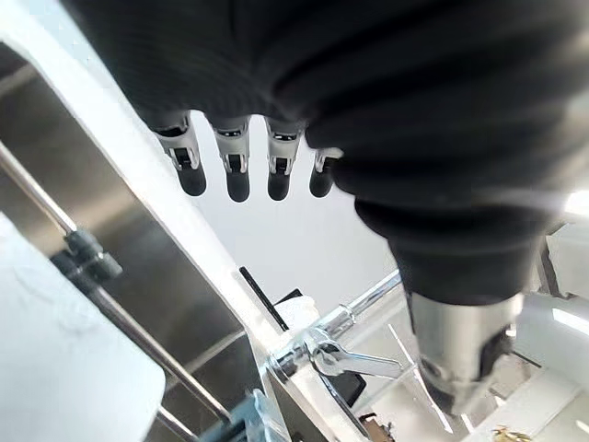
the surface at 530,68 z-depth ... 5.0 centimeters
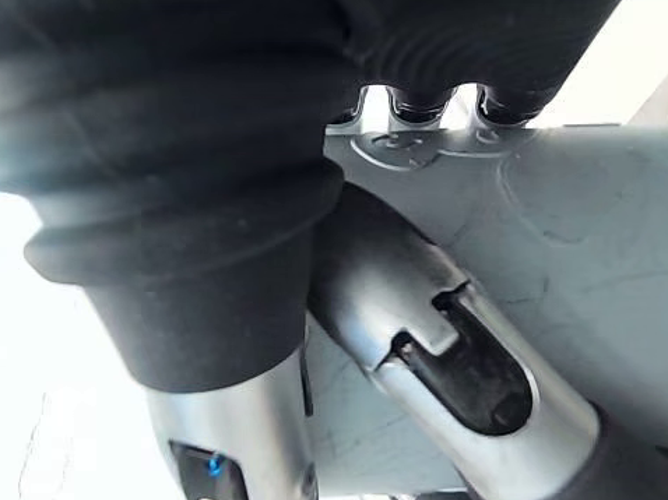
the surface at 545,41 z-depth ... 7.3 centimeters
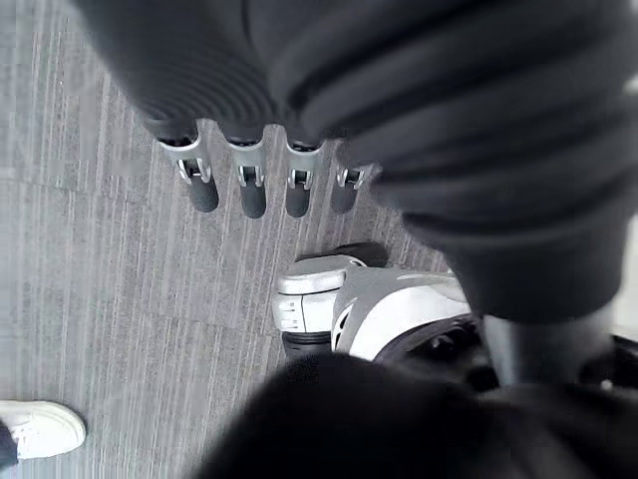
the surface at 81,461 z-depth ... 70.9 centimeters
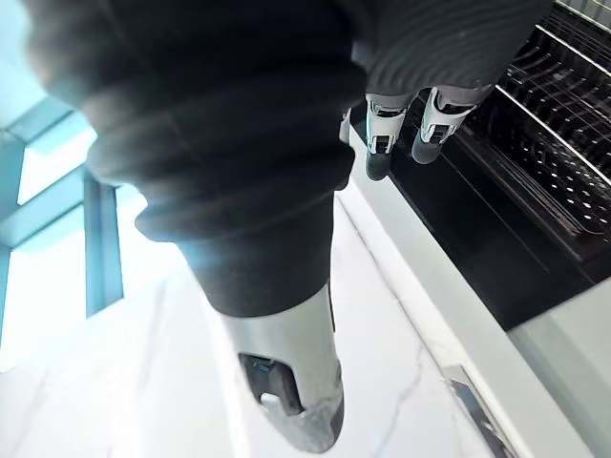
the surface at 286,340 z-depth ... 6.5 centimeters
